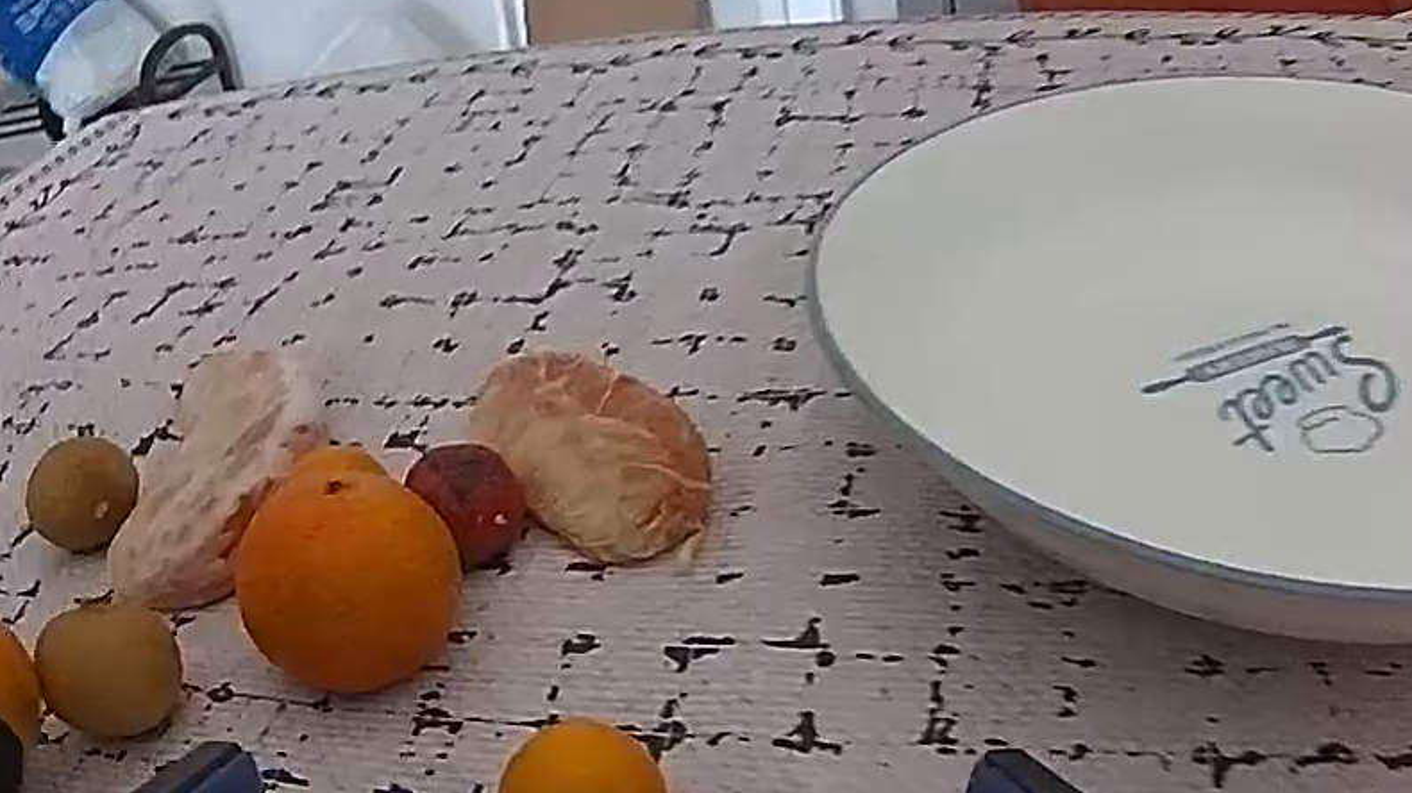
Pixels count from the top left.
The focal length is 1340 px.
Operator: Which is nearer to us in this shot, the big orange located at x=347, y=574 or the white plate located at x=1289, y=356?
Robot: the big orange
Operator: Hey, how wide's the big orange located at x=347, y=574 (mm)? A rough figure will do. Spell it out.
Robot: forty-one millimetres
